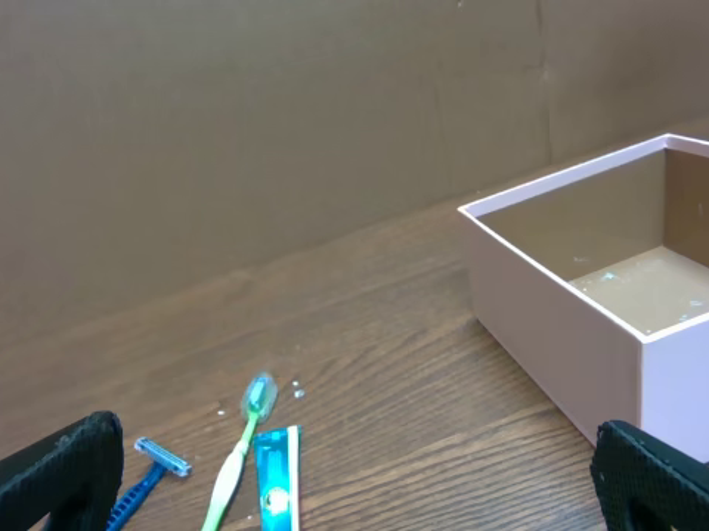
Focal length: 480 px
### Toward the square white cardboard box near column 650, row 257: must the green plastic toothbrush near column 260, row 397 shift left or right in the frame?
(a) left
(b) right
b

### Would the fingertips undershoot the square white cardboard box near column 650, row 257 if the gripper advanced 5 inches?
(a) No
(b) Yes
b

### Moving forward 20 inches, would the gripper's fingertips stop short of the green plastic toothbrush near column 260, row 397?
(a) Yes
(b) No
b

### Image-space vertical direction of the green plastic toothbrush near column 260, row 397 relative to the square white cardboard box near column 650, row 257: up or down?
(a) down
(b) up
a

